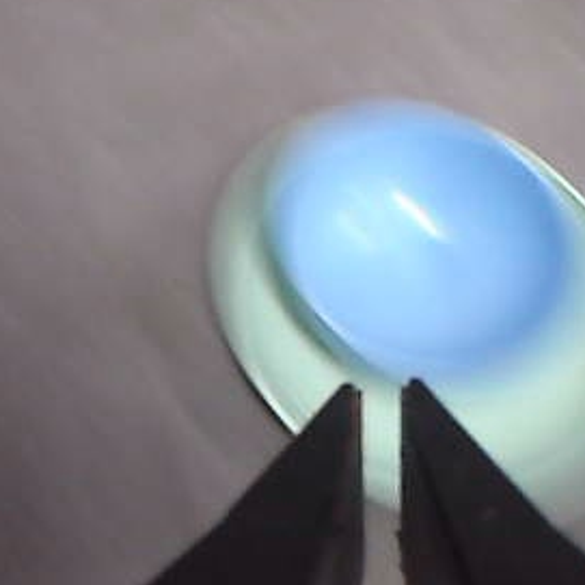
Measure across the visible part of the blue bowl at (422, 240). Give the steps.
True size ≈ 12.9 cm
Opposite edges: (356, 354), (477, 123)
Apparent size = √((477 − 356)² + (354 − 123)²) = 261 px
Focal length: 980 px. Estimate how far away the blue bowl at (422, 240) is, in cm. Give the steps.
Distance from the camera = focal length × true size ÷ apparent size = 980 × 12.9 ÷ 261 = 48.4 cm
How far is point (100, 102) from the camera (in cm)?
51.2
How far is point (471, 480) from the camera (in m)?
0.094
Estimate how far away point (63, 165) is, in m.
0.483
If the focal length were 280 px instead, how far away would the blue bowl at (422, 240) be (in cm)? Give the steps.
Distance from the camera = focal length × true size ÷ apparent size = 280 × 12.9 ÷ 261 = 13.8 cm
